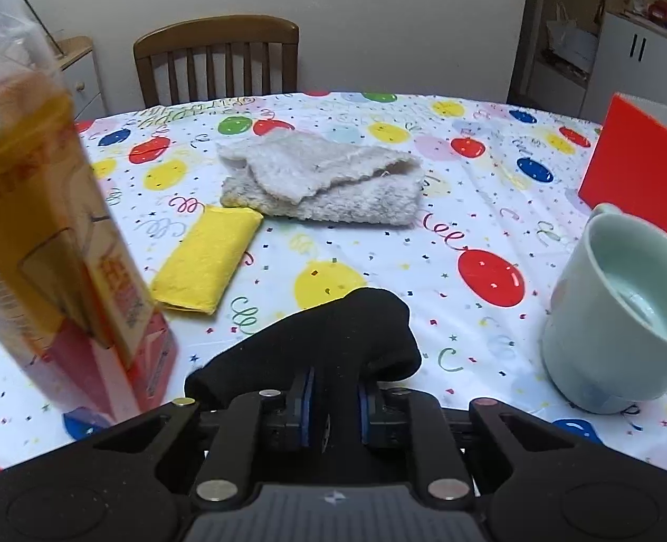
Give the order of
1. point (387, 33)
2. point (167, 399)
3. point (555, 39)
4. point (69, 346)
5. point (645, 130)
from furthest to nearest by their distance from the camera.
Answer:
point (555, 39)
point (387, 33)
point (645, 130)
point (167, 399)
point (69, 346)

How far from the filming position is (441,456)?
0.07 meters

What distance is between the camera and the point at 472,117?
41.6 cm

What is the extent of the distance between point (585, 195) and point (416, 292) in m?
0.22

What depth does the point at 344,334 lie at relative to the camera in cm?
13.9

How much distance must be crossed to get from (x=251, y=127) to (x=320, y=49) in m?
0.78

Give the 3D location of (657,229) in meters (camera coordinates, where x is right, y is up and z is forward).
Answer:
(0.174, 0.023, 0.159)

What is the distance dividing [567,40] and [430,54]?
1.98m

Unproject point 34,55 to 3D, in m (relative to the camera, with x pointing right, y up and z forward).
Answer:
(-0.086, 0.063, 0.077)

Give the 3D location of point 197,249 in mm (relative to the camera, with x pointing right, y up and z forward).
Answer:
(-79, 12, 221)

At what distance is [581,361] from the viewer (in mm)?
147

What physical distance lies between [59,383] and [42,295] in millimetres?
48

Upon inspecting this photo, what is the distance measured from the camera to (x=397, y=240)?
0.26m

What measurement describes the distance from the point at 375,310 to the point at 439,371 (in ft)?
0.20

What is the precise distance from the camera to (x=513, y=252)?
253 mm

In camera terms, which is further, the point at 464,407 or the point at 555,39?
the point at 555,39

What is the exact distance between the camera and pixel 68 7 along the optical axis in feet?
2.32

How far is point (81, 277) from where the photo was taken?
0.360 feet

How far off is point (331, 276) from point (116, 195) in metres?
0.20

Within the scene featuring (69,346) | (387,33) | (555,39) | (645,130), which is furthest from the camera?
(555,39)

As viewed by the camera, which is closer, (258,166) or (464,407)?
(464,407)

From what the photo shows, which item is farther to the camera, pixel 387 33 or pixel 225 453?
pixel 387 33

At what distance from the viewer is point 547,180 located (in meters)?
0.33
